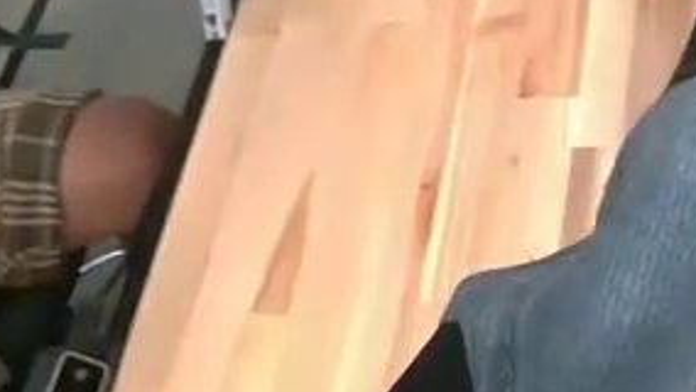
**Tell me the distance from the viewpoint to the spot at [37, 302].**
The spot at [37, 302] sits about 0.996 metres away.

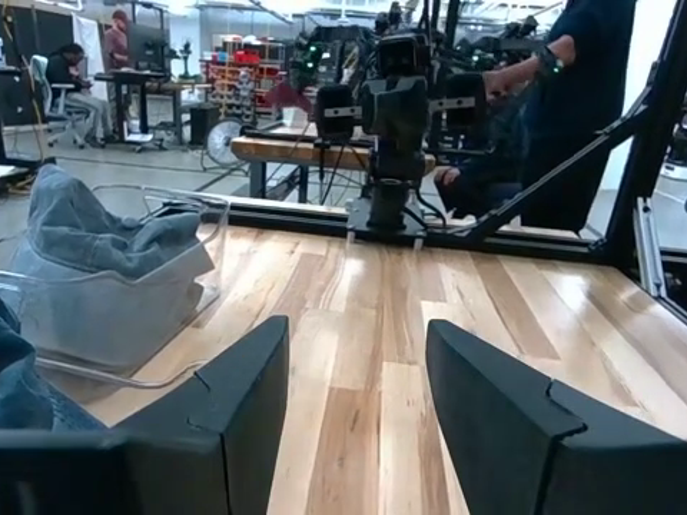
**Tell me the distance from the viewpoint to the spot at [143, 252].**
The spot at [143, 252] sits about 0.424 metres away.

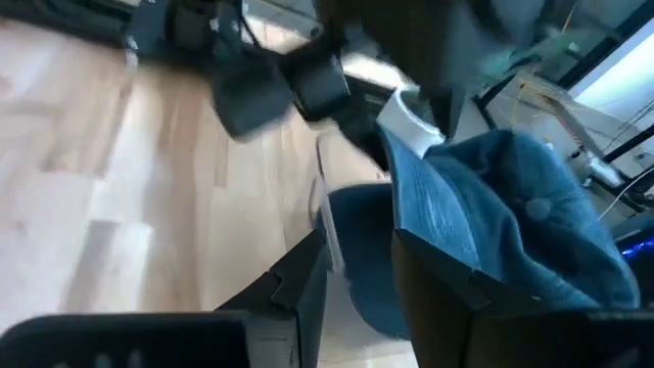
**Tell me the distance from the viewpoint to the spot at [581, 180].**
The spot at [581, 180] sits about 2.944 metres away.

